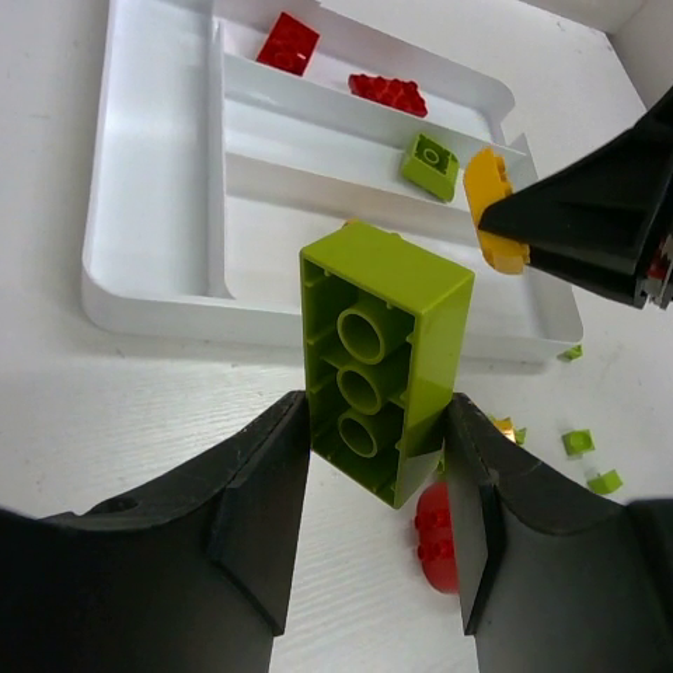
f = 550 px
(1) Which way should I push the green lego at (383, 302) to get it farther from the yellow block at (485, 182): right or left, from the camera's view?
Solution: left
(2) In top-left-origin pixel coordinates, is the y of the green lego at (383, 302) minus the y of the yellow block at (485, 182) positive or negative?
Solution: positive
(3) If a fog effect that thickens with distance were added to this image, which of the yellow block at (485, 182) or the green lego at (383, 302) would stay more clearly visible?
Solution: the green lego
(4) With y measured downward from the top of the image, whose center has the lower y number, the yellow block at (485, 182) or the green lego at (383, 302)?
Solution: the yellow block
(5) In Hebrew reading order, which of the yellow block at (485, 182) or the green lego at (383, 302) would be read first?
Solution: the yellow block
